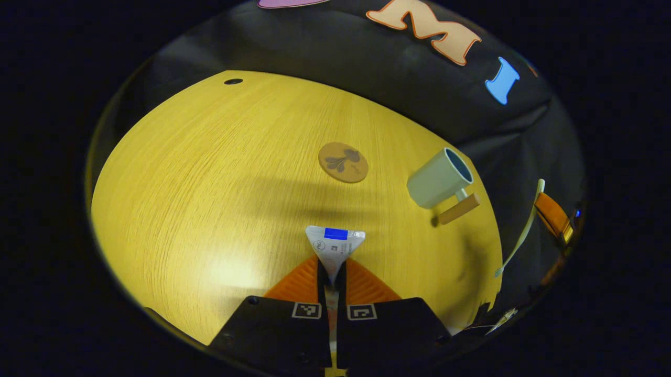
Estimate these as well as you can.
Reading this photo left to right like a line of text, which comes first, the cup or the white toothpaste tube?
The white toothpaste tube
Swinging the camera to the right, is the cup lost from view earlier or later than the middle of the current shot?
Later
If the camera moved only as far as the cup is away, would it still fall short of the white toothpaste tube?
No
